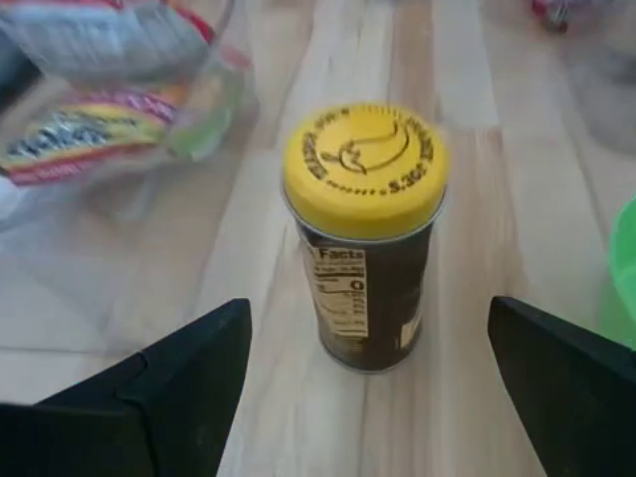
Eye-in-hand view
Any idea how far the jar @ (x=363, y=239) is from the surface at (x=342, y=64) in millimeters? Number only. 292
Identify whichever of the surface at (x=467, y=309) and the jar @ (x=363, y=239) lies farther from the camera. surface at (x=467, y=309)
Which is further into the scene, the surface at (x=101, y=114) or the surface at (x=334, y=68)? surface at (x=334, y=68)
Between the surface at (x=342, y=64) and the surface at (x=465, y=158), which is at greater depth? surface at (x=342, y=64)
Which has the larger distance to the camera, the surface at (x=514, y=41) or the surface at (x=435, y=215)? surface at (x=514, y=41)
